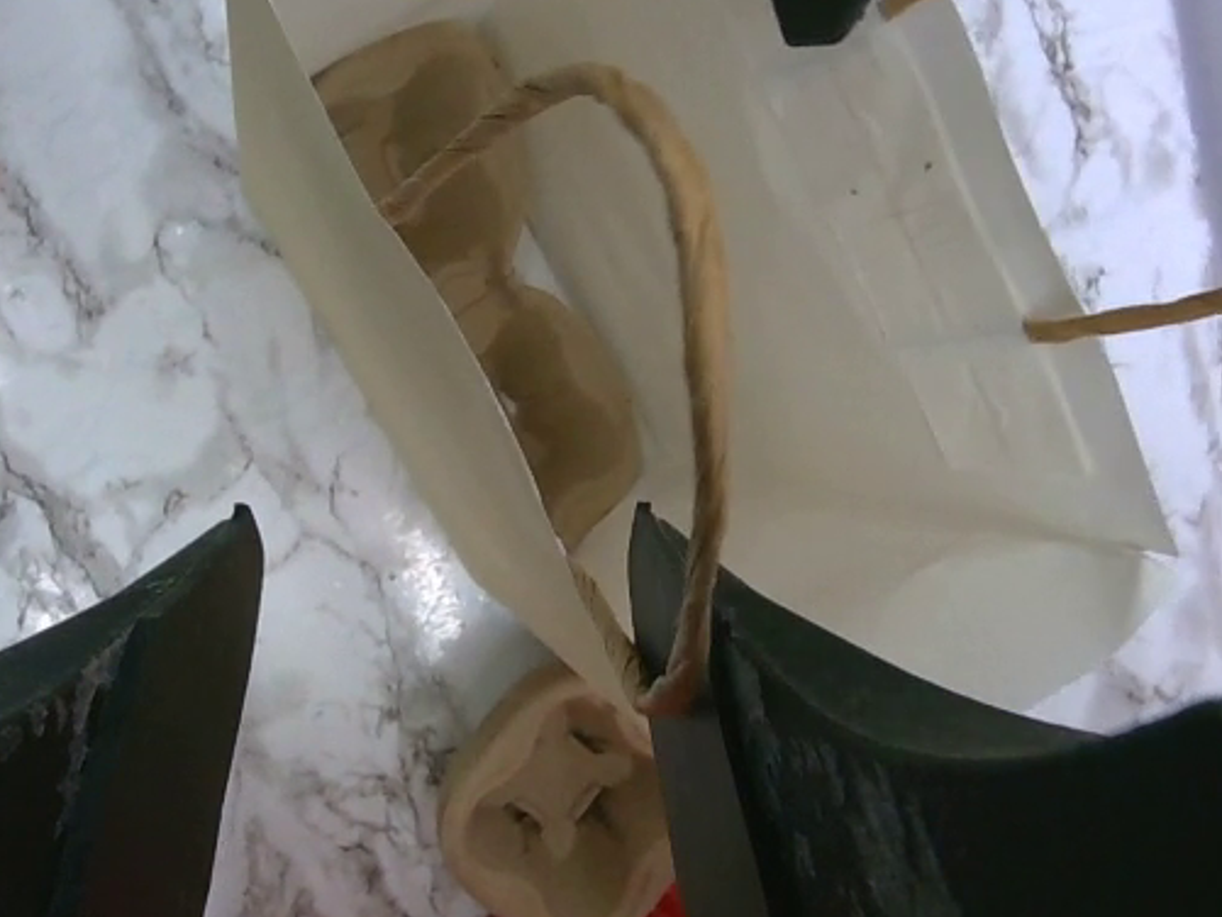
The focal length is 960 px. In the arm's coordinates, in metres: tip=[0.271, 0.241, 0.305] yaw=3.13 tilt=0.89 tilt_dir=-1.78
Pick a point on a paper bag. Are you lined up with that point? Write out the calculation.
Paper bag: pixel (945, 496)
Going straight down, the gripper lands at: (315, 461)
Gap right in the image ~ 0.159 m
Gap up in the image ~ -0.005 m
Image right, in the arm's axes = (cos(yaw), sin(yaw)) = (cos(3.13), sin(3.13)) = (-1.000, 0.012)
Image up, in the arm's axes = (-sin(yaw), cos(yaw)) = (-0.012, -1.000)
Move = gap right * image right + gap up * image up = 0.159 * (-1.000, 0.012) + (-0.005) * (-0.012, -1.000) = (-0.159, 0.007) m
New position = tip + move = (0.271, 0.241) + (-0.159, 0.007) = (0.112, 0.248) m
Distance to move = sqrt((-0.159)**2 + 0.007**2) = 0.159 m
Lined up (within 0.02 m)? 0.159 >= 0.02, so no
